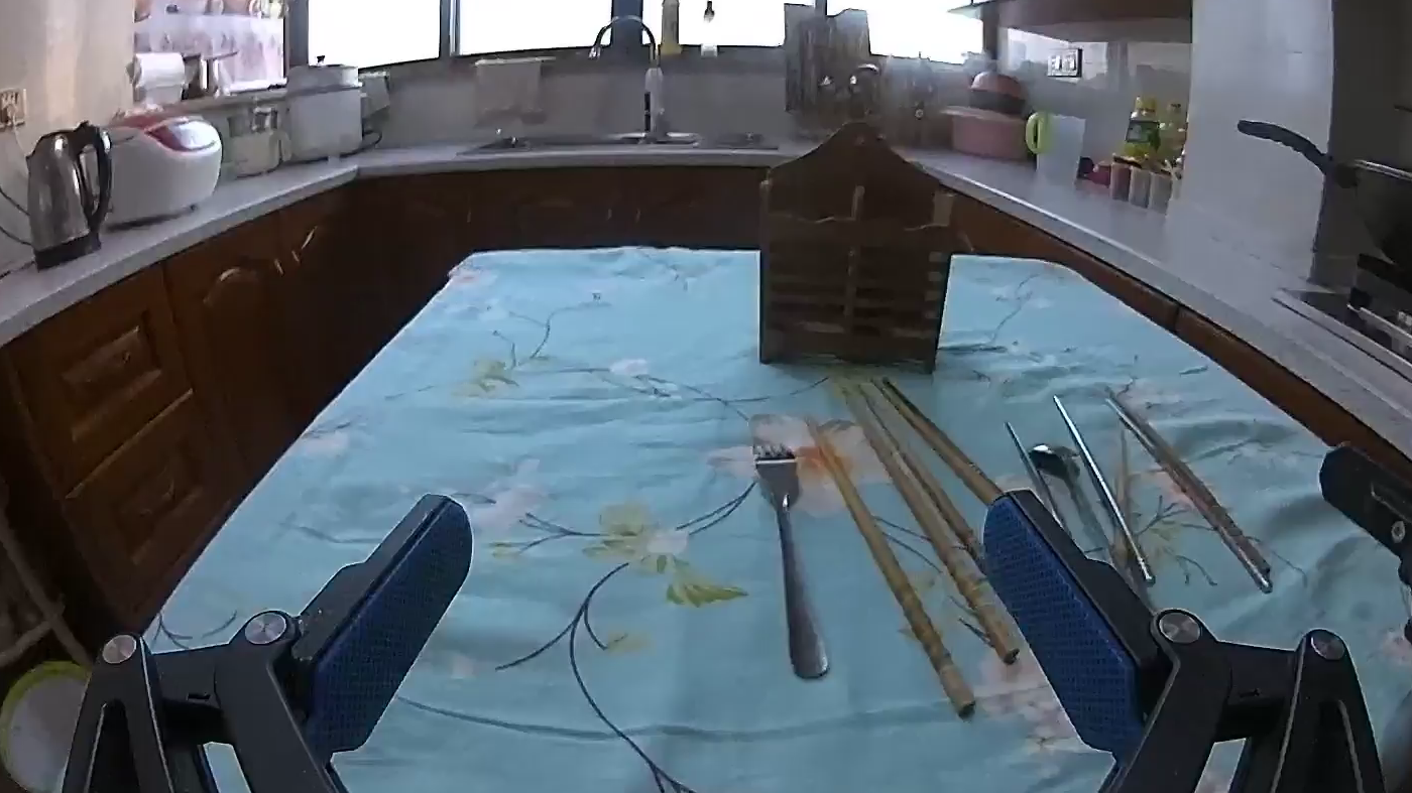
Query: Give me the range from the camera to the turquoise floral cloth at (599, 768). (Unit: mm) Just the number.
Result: 168
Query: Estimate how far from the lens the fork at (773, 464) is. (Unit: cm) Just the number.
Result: 34.5
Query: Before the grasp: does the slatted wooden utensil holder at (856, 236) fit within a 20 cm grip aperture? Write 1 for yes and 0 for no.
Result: 1
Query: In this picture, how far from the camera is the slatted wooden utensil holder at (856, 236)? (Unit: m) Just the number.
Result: 0.443
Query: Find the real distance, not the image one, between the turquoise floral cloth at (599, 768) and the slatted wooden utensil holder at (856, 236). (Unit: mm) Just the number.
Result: 374
